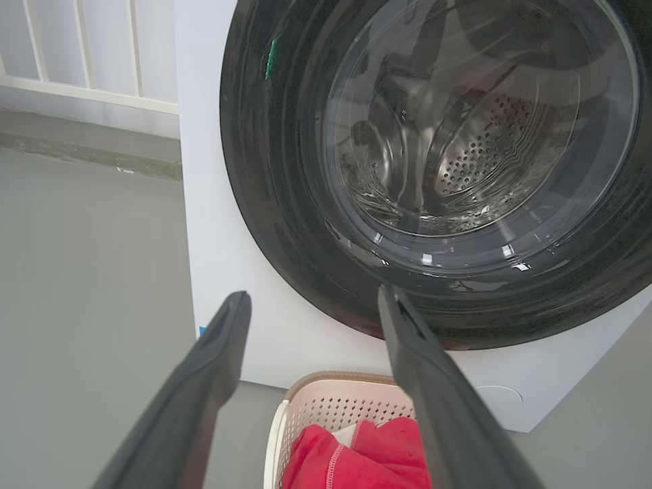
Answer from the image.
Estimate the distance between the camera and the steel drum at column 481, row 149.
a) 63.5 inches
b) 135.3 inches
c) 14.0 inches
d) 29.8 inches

c) 14.0 inches

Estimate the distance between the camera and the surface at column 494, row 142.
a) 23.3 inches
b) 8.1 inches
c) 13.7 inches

c) 13.7 inches

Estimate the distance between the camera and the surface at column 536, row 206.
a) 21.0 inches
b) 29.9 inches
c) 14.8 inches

c) 14.8 inches

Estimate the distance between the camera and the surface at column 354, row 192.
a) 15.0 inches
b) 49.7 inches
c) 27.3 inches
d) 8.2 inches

a) 15.0 inches

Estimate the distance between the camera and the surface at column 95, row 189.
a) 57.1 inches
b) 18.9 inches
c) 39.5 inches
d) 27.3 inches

c) 39.5 inches

